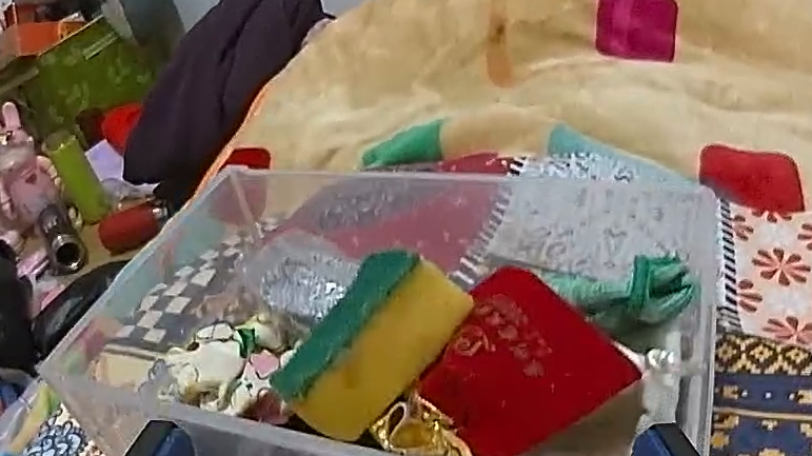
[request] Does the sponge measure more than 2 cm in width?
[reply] yes
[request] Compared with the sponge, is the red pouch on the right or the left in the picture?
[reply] right
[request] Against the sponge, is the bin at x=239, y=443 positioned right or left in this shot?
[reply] left
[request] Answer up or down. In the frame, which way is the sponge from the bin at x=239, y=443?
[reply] up
